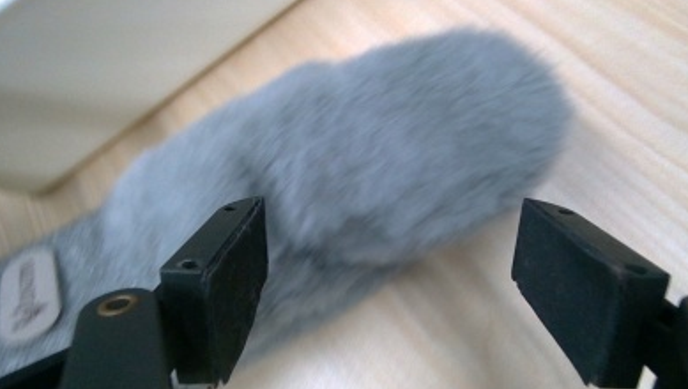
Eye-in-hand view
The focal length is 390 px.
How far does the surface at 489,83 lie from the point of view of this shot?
The camera is separated from the surface at 489,83 by 16.2 centimeters.
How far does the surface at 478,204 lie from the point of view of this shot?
The camera is separated from the surface at 478,204 by 15.1 centimeters.
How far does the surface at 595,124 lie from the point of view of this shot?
The camera is separated from the surface at 595,124 by 16.9 centimeters.
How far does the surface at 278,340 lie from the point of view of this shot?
The camera is separated from the surface at 278,340 by 17.5 centimeters.
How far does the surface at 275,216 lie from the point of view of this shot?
The camera is separated from the surface at 275,216 by 16.1 centimeters.
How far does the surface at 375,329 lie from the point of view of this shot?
The camera is separated from the surface at 375,329 by 16.6 centimeters.
